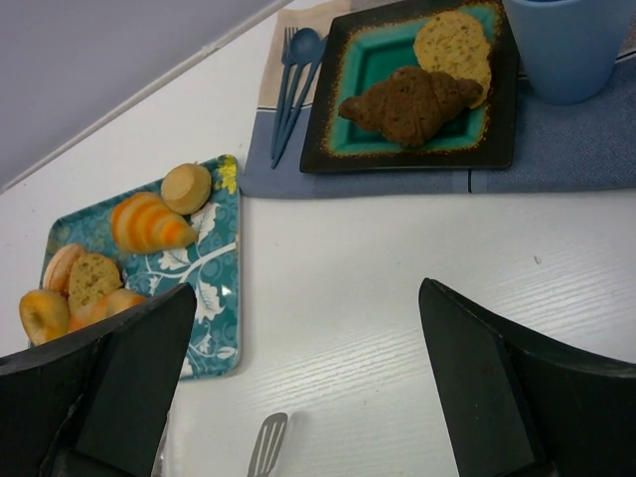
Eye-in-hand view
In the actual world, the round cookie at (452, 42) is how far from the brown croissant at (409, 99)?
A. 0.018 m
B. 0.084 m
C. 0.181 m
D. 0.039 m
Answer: B
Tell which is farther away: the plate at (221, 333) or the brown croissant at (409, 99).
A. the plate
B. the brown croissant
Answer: A
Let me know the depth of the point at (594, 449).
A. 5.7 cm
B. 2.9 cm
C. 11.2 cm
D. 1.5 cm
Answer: A
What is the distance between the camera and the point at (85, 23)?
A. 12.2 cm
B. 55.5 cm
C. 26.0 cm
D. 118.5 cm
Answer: B
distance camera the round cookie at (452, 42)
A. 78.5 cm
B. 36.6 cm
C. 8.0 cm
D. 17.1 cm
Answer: B
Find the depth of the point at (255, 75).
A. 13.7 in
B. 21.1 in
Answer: B
